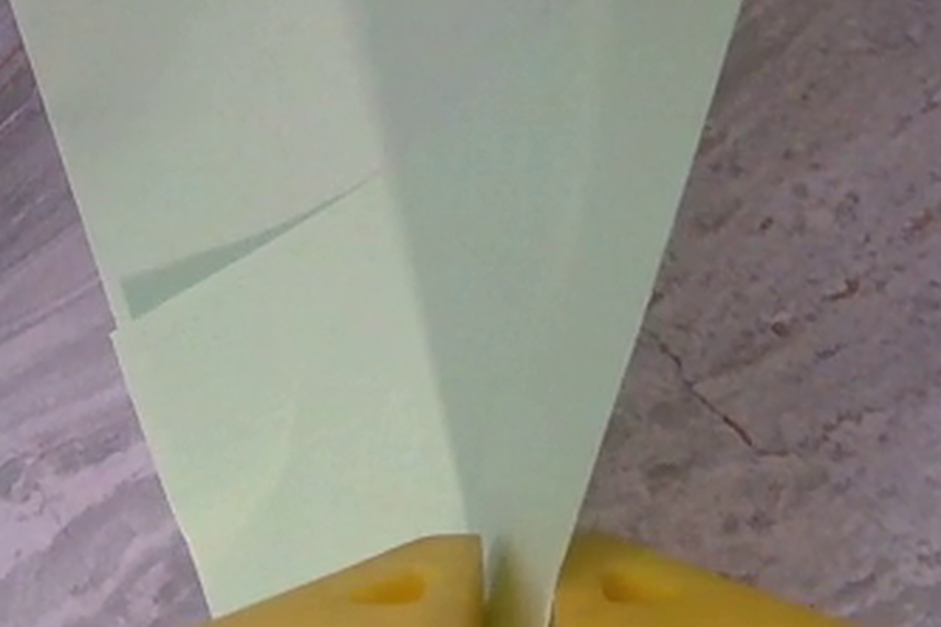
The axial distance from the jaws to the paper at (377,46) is 49 mm.
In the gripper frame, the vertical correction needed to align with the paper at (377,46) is 31 mm up.
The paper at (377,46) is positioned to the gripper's left.
